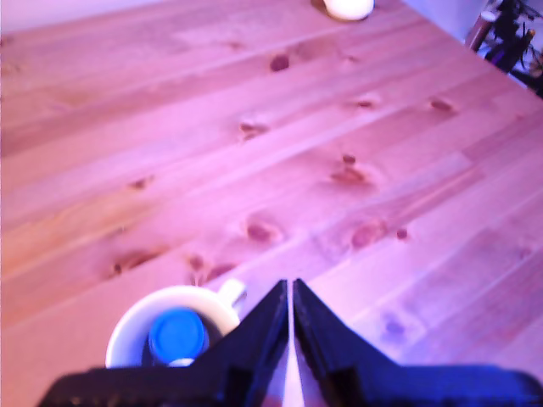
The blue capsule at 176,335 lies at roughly 257 mm from the camera.
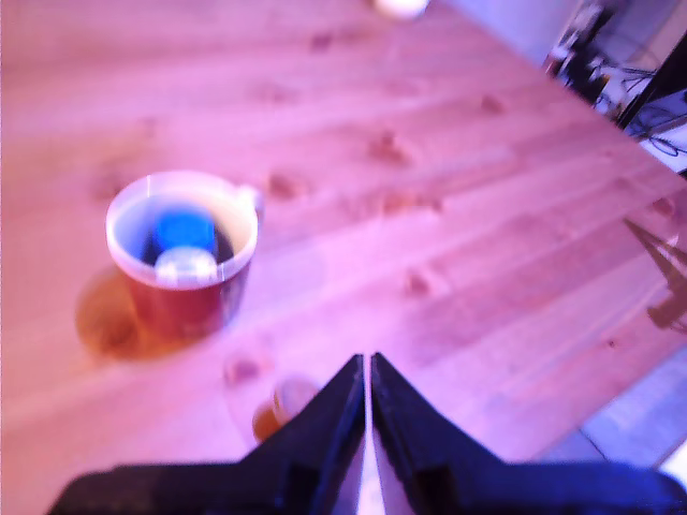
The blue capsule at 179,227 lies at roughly 306 mm from the camera.
